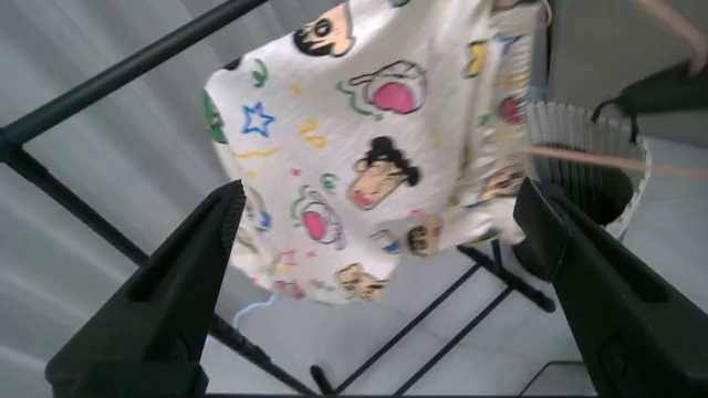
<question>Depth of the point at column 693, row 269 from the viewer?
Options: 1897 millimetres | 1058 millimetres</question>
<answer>1058 millimetres</answer>
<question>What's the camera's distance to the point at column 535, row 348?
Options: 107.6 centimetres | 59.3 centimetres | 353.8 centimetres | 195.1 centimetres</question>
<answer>107.6 centimetres</answer>
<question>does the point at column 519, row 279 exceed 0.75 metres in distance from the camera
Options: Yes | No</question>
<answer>Yes</answer>
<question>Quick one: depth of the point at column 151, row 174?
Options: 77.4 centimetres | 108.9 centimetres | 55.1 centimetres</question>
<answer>108.9 centimetres</answer>
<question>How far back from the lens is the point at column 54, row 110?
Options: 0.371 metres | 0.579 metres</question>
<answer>0.579 metres</answer>
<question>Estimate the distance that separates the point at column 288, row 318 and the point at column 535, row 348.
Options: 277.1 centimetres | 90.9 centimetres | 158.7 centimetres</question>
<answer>90.9 centimetres</answer>
